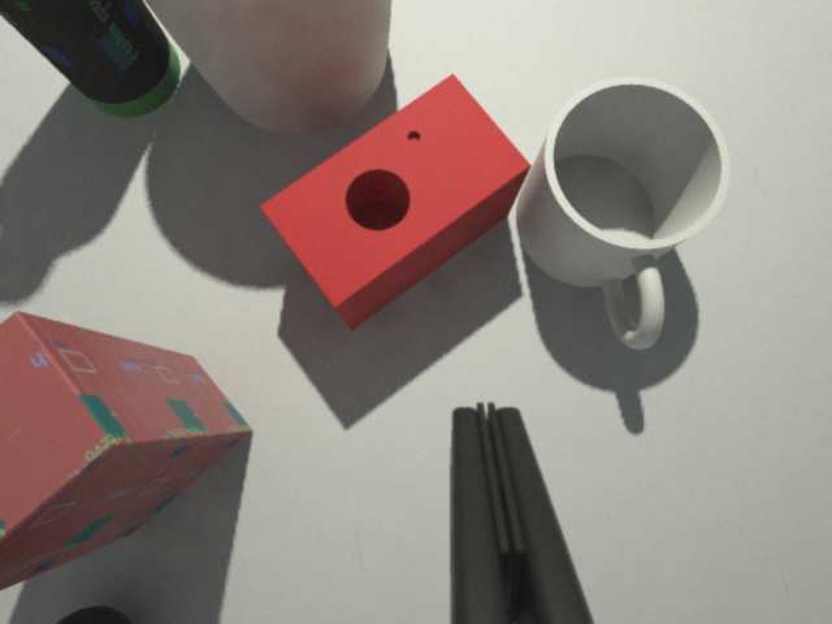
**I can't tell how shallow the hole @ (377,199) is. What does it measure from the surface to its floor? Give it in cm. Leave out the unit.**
3.8

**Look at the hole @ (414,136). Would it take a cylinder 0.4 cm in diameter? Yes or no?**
yes

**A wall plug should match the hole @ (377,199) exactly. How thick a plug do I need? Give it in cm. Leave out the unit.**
3.0

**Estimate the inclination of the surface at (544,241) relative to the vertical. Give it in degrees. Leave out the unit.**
0

